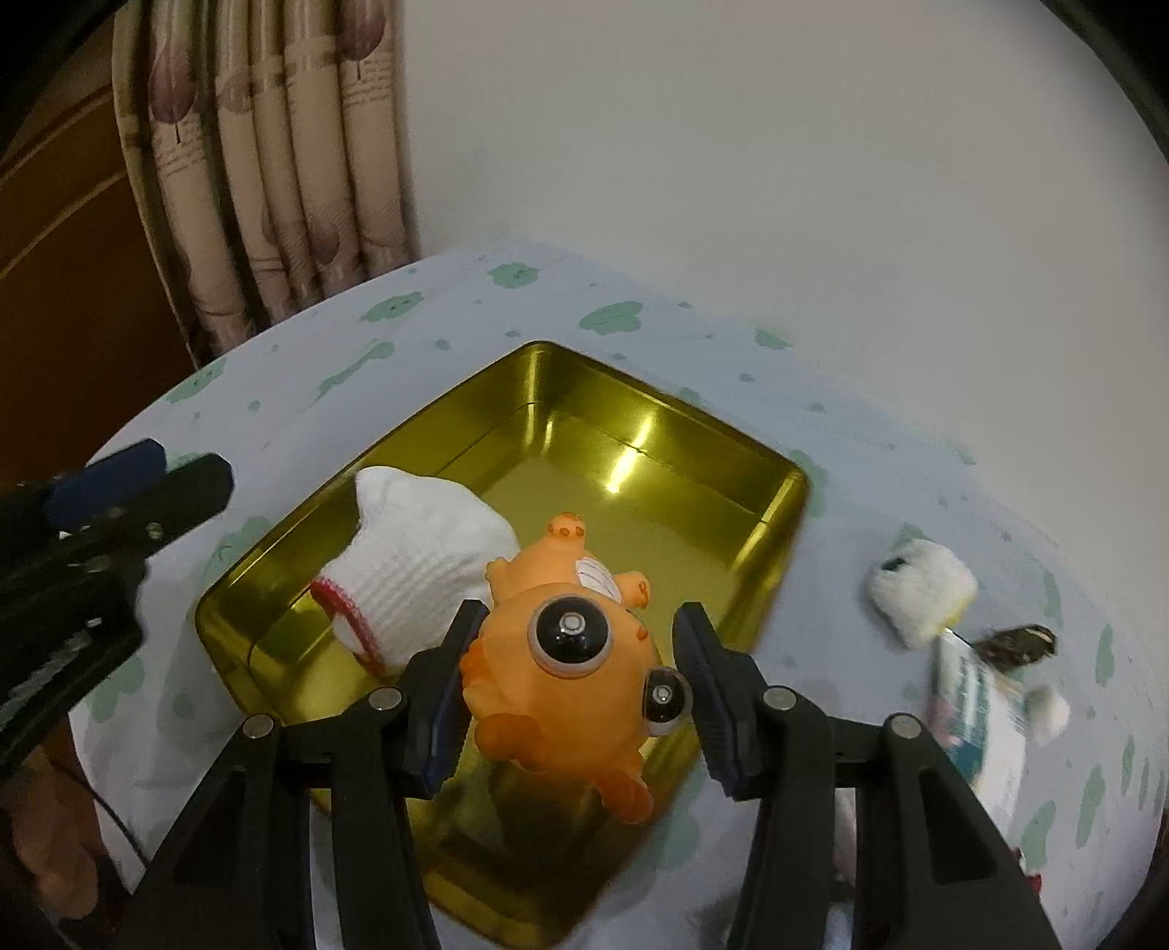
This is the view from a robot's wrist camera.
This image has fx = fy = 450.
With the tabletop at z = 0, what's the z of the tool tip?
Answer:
The tips are 67 mm up.
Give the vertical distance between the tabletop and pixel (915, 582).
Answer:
Its height is 31 mm.
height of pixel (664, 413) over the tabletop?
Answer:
It's 36 mm up.
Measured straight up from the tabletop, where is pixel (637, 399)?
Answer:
It's 36 mm up.
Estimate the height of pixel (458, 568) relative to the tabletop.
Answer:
It's 40 mm up.
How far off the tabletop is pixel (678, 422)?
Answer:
It's 34 mm up.
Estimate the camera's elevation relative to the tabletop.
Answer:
It's 190 mm up.
